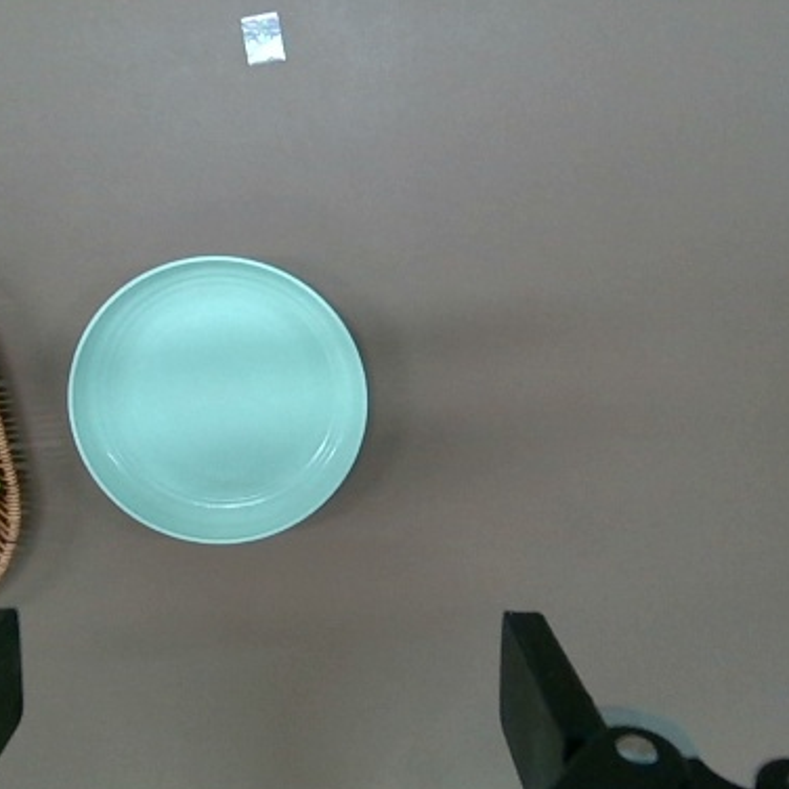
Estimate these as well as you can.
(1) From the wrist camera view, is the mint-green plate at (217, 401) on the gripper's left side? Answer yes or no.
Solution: yes
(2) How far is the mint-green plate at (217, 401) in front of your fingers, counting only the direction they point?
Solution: 39.6 centimetres in the pointing direction.
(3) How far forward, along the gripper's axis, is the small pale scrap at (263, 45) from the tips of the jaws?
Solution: 37.9 centimetres ahead.
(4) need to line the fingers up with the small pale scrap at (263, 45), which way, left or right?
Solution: left
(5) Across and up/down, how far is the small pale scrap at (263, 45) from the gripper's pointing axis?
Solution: Shift 2.4 centimetres to the left and 20.8 centimetres up.
